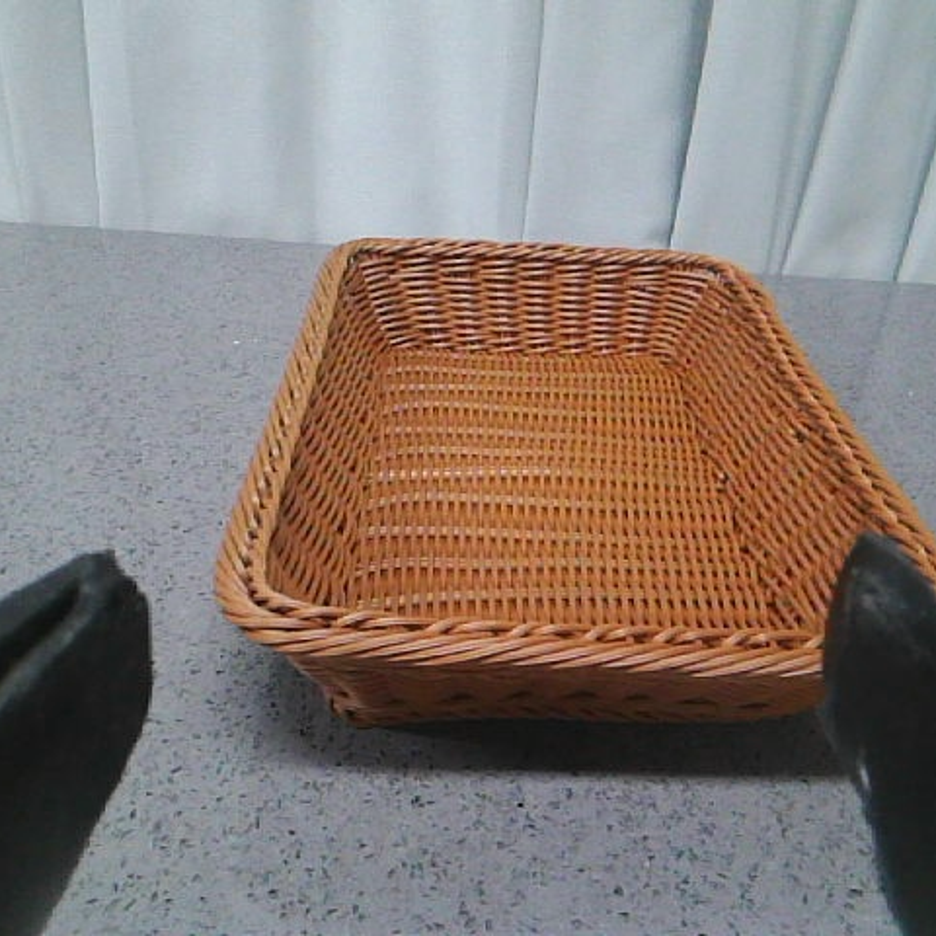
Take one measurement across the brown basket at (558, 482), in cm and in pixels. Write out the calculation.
Physical size ≈ 24.0 cm
Edges: (246, 481), (890, 481)
Size in pixels = 890 − 246 = 644 px
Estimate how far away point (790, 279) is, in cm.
75.2
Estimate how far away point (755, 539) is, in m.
0.413
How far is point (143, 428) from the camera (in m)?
0.481
